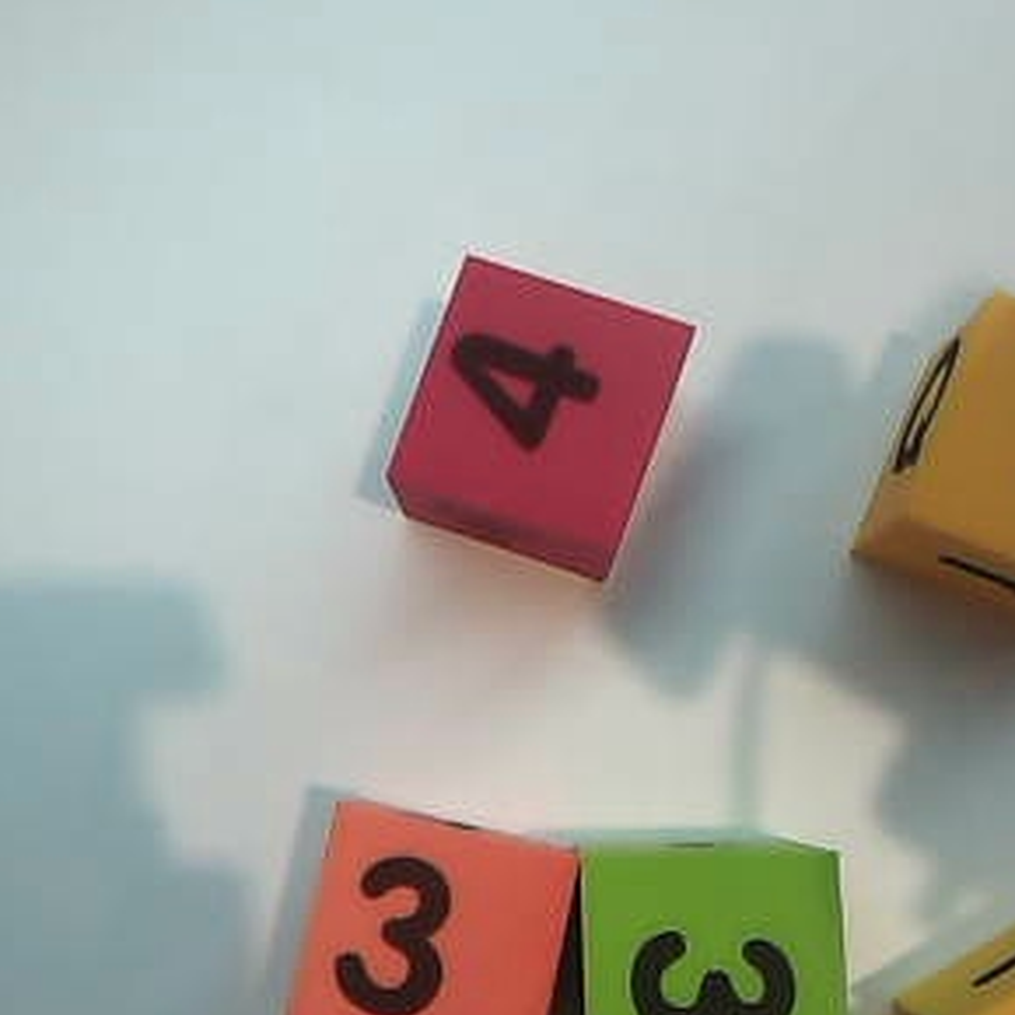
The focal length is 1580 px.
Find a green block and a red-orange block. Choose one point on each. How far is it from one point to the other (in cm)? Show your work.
Green block: at (684, 925), depth ≈ 31.3 cm
Red-orange block: at (435, 925), depth ≈ 31.6 cm
Difference in the image plane ≈ 4.9 cm
Depth difference = 31.6 - 31.3 = 0.3 cm
Total distance = √(difference in the image plane² + depth difference²) = √(4.9² + 0.3²) = 4.9 cm
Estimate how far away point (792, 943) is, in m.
0.311
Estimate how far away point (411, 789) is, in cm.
36.9
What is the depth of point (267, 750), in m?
0.373
